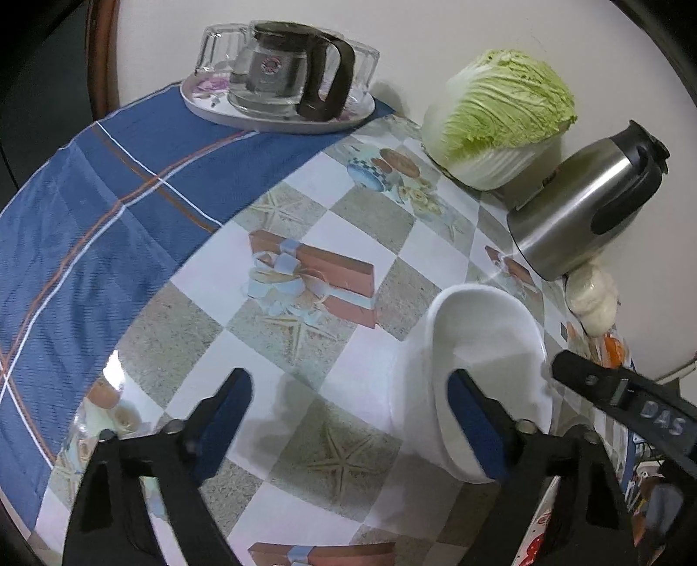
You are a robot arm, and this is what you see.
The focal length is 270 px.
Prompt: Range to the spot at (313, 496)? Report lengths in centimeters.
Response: 11.9 cm.

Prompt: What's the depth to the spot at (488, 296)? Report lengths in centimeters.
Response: 14.5 cm.

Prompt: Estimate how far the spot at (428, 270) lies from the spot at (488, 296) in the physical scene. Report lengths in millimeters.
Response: 76 mm.

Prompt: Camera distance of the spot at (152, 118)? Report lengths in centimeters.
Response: 18.7 cm.

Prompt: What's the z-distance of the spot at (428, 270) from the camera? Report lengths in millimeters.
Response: 216 mm.

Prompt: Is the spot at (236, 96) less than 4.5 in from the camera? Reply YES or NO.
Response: NO.

